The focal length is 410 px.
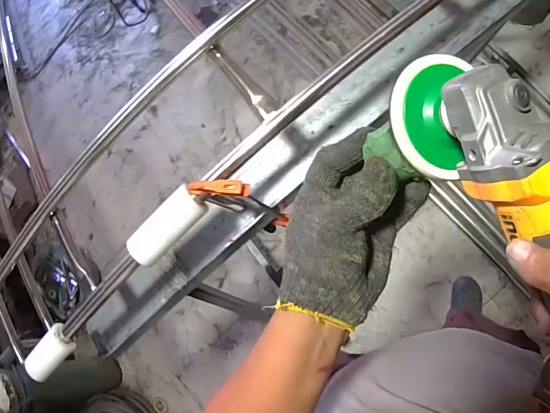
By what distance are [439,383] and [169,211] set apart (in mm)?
388

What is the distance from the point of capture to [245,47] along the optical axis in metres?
1.84

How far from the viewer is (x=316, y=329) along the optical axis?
31.6 cm

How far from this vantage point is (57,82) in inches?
90.75

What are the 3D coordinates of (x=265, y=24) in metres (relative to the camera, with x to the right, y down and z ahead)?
(-0.077, -0.894, 1.886)

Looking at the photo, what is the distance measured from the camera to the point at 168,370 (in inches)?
65.43

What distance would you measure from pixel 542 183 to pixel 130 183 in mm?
1955

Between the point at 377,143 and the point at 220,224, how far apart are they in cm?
43.2

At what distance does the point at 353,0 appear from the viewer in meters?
1.74

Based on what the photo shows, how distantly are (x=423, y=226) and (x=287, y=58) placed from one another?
95.1 centimetres

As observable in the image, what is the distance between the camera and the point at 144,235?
1.763 feet

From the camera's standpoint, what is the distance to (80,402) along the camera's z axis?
1.41 metres

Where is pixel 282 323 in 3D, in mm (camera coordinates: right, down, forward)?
(4, 96, 327)

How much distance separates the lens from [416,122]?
275 millimetres

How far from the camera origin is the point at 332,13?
1.75 metres

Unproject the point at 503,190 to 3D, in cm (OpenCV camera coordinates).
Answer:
(13.7, -0.8, 21.9)

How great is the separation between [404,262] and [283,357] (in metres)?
1.26
